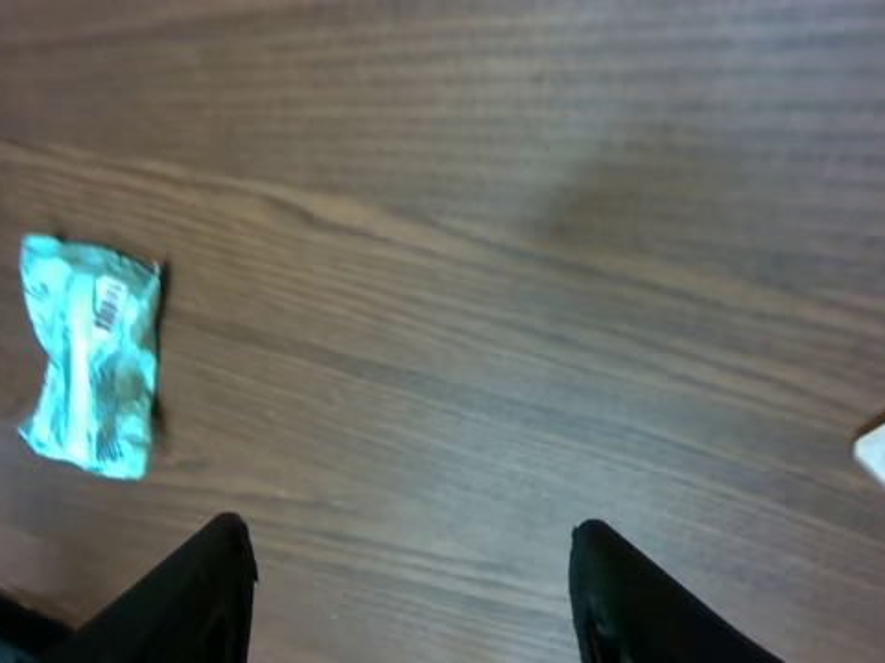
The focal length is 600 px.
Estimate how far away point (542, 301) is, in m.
0.243
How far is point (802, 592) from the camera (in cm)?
24.7
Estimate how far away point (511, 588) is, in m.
0.298
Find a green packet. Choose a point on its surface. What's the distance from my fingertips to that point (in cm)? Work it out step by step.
Where the fingertips would meet: pixel (424, 548), depth ≈ 9.5 cm
Green packet: pixel (93, 291), depth ≈ 29.1 cm
Ahead = object depth − fingertip depth = 29.1 − 9.5 = 19.6 cm
Right of the fingertips ≈ -16.3 cm
Down from the fingertips ≈ -5.3 cm
Straight-line distance = √(ahead² + right² + down²) = √(19.6² + (-16.3)² + (-5.3)²) = 26.0 cm
